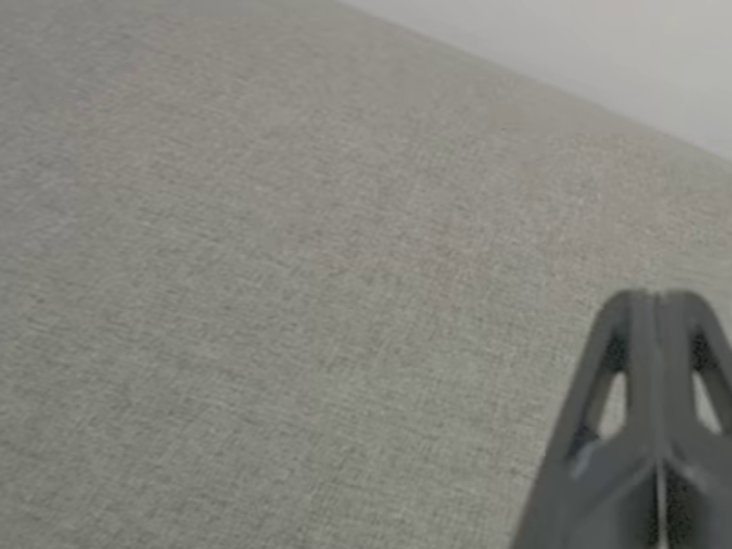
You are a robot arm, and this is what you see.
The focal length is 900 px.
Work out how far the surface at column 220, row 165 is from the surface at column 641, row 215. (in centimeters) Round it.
~18 centimetres
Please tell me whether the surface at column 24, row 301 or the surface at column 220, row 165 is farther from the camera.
The surface at column 220, row 165 is further.
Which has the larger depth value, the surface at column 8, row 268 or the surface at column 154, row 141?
the surface at column 154, row 141
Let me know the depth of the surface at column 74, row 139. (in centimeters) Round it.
That's 37 centimetres.
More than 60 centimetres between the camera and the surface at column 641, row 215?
no
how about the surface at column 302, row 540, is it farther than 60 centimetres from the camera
no
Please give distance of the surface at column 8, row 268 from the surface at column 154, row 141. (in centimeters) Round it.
Straight line: 8 centimetres.
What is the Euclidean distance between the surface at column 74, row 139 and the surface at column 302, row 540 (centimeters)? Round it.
Roughly 19 centimetres.
